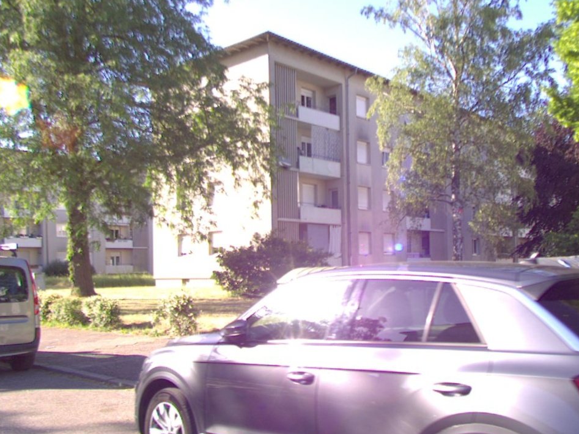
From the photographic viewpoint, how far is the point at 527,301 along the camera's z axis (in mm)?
2665

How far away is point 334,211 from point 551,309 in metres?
33.4

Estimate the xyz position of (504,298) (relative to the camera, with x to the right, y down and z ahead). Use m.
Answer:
(1.00, 0.36, 2.73)

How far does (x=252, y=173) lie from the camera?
27.0 meters

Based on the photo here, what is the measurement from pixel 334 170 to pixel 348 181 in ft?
3.80

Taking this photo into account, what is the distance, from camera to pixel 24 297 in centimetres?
950

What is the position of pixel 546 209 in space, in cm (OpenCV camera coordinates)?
(1725, -47, 3983)

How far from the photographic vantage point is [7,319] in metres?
9.27

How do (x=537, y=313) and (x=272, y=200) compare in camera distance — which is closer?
(x=537, y=313)

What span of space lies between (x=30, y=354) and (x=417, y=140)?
65.3 ft

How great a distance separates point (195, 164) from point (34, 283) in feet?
44.6

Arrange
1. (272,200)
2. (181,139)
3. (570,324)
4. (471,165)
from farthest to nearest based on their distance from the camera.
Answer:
(272,200) → (471,165) → (181,139) → (570,324)

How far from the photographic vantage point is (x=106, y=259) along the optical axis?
70029mm

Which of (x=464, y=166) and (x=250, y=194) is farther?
(x=250, y=194)

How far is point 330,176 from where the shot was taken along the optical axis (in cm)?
3631

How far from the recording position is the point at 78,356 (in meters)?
10.4

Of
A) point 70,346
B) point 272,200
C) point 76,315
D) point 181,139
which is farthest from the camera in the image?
point 272,200

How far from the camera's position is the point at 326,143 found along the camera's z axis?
119 feet

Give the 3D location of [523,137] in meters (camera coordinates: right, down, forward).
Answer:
(9.97, -3.27, 25.55)

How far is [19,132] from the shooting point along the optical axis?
1767 centimetres

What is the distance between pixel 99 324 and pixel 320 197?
77.0 ft

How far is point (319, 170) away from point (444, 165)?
10307 millimetres

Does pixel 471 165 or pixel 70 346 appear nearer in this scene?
pixel 70 346
